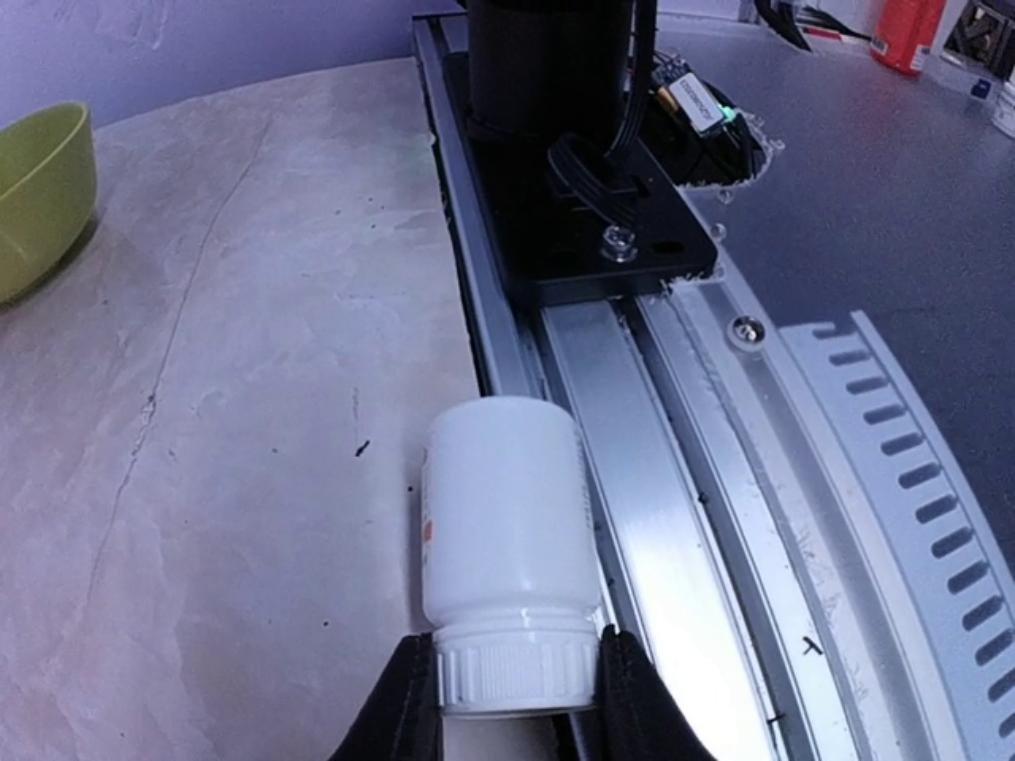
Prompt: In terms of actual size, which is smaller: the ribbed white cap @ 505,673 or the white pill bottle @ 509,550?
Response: ribbed white cap

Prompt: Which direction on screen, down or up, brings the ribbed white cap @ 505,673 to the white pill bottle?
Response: up

